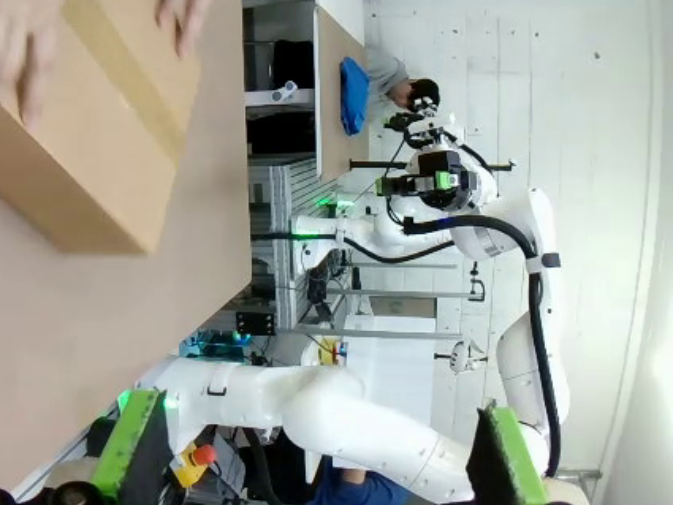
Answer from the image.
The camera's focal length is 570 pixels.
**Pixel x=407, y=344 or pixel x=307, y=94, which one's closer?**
Pixel x=307, y=94.

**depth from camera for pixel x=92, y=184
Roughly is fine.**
0.4 meters.

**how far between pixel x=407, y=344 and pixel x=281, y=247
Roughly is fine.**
0.6 meters.

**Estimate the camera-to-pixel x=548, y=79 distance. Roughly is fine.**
3.0 meters.

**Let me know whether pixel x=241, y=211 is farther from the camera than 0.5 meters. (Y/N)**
Y.

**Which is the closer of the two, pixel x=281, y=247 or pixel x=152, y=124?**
Pixel x=152, y=124.

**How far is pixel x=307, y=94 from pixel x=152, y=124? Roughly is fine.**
1.4 meters.

